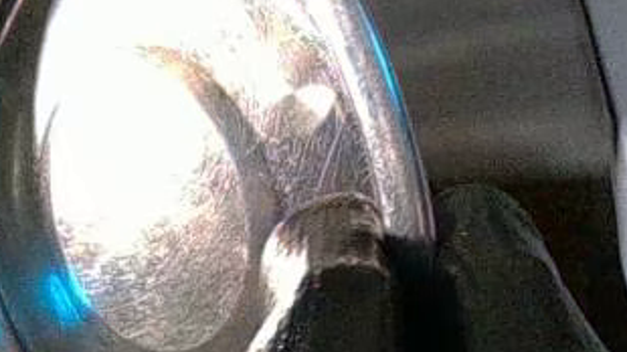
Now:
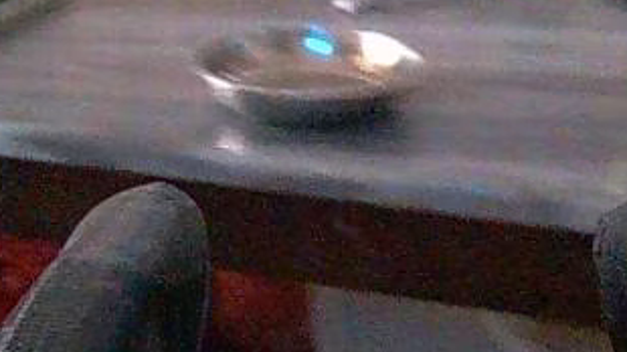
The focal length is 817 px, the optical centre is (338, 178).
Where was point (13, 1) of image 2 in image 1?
out of view
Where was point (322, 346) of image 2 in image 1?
hidden
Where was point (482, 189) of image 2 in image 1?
out of view
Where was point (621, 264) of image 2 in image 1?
on the gripper
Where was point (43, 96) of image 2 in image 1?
out of view
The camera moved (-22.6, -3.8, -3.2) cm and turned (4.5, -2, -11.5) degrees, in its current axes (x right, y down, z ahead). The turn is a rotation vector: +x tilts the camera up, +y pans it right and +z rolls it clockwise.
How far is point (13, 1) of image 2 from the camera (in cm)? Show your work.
Match in image 1: out of view, so can't triangulate
Estimated depth ≈ 63.1 cm
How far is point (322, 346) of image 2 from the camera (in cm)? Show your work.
Match in image 1: hidden, so can't triangulate
Estimated depth ≈ 88.2 cm
